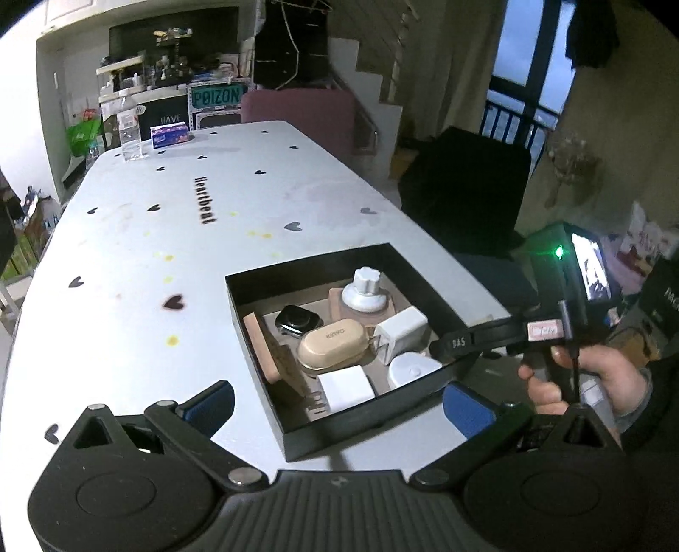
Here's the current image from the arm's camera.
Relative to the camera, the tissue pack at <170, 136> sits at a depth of 0.749 m.
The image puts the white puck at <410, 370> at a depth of 0.301 m.
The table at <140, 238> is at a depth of 0.435 m.
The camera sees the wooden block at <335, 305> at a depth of 0.352 m.
